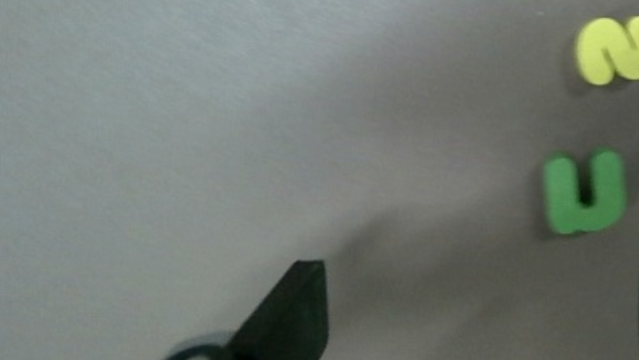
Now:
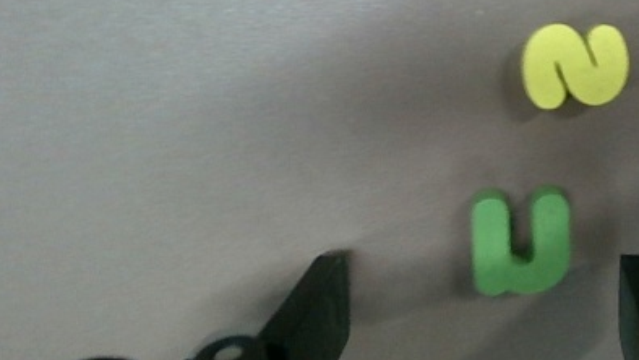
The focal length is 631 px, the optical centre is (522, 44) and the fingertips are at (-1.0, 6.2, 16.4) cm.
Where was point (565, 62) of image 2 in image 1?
[611, 47]
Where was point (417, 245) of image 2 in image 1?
[502, 199]
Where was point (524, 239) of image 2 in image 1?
[588, 188]
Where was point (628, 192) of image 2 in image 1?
out of view
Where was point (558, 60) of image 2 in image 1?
[605, 46]
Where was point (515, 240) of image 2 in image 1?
[581, 190]
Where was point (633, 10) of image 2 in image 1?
out of view
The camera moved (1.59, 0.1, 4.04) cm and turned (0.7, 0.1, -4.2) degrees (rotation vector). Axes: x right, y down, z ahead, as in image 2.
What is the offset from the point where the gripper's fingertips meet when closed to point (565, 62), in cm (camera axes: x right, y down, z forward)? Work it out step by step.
Same point in image 1: (611, 47)
Lens distortion: small
Corrected for the turn = (611, 47) rotated by (-0.7, -0.1, 4.2) degrees = (609, 61)
Shift in x = 609 − 565 = 44 px
Pixels from centre = 609 − 522 = 87 px
Depth = (focal length × move right − pixels from centre × move ahead) / shift = (631 × 1.59 − 87 × 4.04) / 44 = (1003.29 − 351.48) / 44 = 651.81 / 44 = 14.8 cm
Right of the camera = (x − centre x) × depth / focal length = (565 − 522) × 14.8 / 631 = 1.0 cm
Down from the camera = (y − centre y) × depth / focal length = (62 − 44) × 14.8 / 631 = 0.4 cm
Offset = (right, down, depth) − fingertips = (1.0, 0.4, 14.8) − (-1.0, 6.2, 16.4) = (2.0, -5.8, -1.6) cm
Between the fingers? no
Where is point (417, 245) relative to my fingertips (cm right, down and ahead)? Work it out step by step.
Same point in image 1: (502, 199)
Lens distortion: small
Corrected for the turn = (502, 199) rotated by (-0.7, -0.1, 4.2) degrees = (489, 205)
Shift in x = 489 − 417 = 72 px
Pixels from centre = 489 − 522 = -33 px
Depth = (focal length × move right − pixels from centre × move ahead) / shift = (631 × 1.59 − (-33) × 4.04) / 72 = (1003.29 − (-133.32)) / 72 = 1136.61 / 72 = 15.8 cm
Right of the camera = (x − centre x) × depth / focal length = (417 − 522) × 15.8 / 631 = -2.6 cm
Down from the camera = (y − centre y) × depth / focal length = (245 − 44) × 15.8 / 631 = 5.0 cm
Offset = (right, down, depth) − fingertips = (-2.6, 5.0, 15.8) − (-1.0, 6.2, 16.4) = (-1.6, -1.2, -0.6) cm
Between the fingers? maybe
